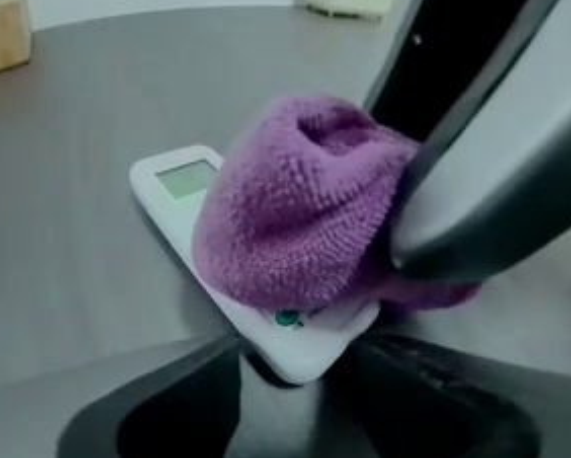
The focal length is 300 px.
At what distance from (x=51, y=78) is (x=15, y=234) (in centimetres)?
23.9

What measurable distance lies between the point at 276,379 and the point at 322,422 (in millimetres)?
22

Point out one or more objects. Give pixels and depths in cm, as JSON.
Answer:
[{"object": "white remote control", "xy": [173, 183], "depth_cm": 15.1}]

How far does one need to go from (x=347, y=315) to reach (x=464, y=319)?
0.065 m

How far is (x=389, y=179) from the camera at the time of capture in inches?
2.62

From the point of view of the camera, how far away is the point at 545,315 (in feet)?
0.418

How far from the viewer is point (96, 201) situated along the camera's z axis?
152 mm

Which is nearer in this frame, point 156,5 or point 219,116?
point 219,116

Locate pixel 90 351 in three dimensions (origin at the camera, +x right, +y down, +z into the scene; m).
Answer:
(-0.073, 0.048, 0.102)

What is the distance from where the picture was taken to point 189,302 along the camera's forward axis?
0.399 feet

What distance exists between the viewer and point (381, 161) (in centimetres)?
6.7

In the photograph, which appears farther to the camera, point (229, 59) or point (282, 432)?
point (229, 59)

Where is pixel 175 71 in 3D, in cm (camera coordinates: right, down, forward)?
(-11.7, -16.2, 28.1)

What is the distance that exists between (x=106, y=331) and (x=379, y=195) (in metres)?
0.111

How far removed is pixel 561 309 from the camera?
0.425ft

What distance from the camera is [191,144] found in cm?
19.5

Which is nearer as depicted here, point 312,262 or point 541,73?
point 541,73

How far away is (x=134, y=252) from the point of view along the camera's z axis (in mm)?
134
